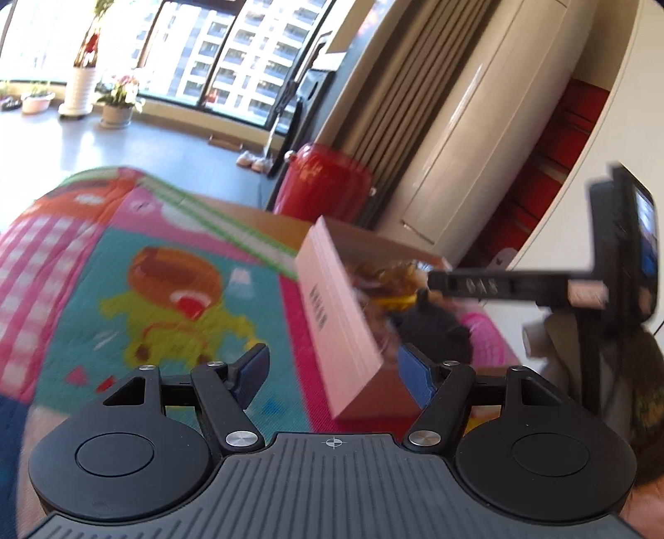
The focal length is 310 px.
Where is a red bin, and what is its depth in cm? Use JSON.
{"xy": [323, 182], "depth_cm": 88.0}
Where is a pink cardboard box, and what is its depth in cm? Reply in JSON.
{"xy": [363, 384], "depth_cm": 20.1}
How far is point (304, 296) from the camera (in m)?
0.320
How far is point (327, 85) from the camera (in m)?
1.226
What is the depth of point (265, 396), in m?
0.213
